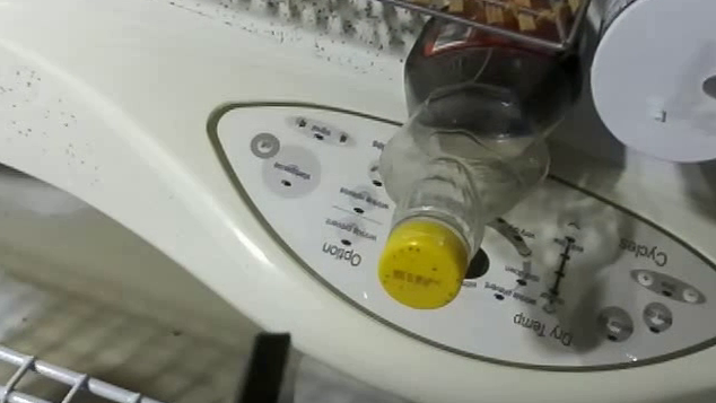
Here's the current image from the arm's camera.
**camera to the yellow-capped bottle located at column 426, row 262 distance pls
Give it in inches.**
12.8 inches

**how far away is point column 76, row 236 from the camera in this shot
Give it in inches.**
34.3 inches

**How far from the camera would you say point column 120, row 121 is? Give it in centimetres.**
52.7 centimetres

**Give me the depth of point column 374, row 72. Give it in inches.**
21.8 inches

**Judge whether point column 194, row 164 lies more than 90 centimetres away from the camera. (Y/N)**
N

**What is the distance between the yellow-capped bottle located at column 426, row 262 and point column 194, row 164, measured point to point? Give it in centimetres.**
23.4 centimetres

